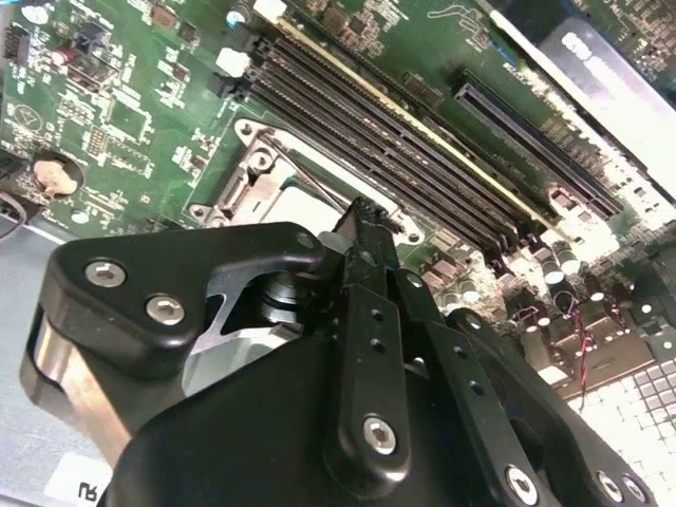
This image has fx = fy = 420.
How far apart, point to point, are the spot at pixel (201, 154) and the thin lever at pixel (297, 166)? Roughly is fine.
46 millimeters
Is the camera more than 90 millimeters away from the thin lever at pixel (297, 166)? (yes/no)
yes
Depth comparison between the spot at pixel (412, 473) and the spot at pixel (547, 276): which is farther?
the spot at pixel (547, 276)
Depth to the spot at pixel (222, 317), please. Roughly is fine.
95 millimeters
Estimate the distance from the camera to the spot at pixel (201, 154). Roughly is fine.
191 millimeters
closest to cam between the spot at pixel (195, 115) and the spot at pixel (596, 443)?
the spot at pixel (596, 443)
